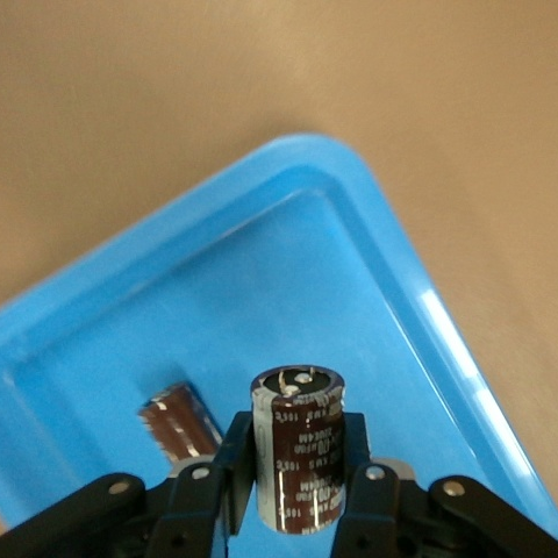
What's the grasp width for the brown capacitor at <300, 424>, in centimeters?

2.7 cm.

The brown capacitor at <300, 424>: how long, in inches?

2.0 in.

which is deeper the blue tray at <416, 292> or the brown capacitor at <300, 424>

The blue tray.

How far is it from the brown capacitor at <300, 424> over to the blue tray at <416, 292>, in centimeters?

10.4 cm.

